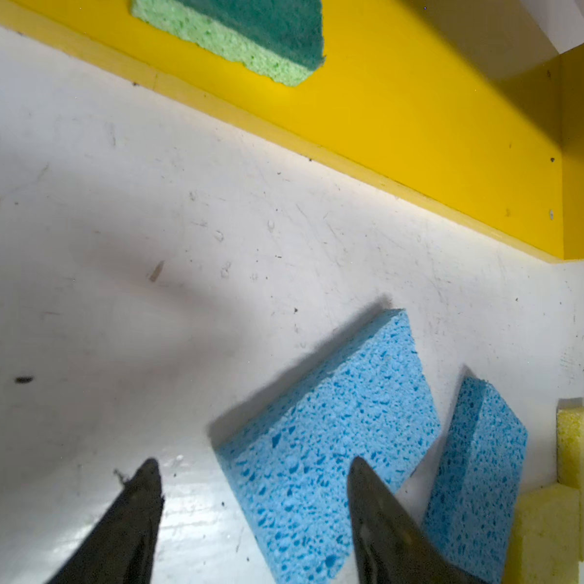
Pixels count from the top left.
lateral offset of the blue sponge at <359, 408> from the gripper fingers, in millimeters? Right by 54 millimeters
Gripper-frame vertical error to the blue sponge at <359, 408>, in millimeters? Down by 35 millimeters
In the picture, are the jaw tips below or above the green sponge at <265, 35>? Below
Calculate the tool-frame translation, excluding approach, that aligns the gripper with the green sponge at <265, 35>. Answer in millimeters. Right by 7 millimeters, up by 110 millimeters
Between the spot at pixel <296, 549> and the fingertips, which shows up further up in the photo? The fingertips
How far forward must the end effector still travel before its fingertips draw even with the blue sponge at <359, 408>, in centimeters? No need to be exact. Roughly 6 centimeters
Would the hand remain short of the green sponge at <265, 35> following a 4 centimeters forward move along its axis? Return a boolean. True
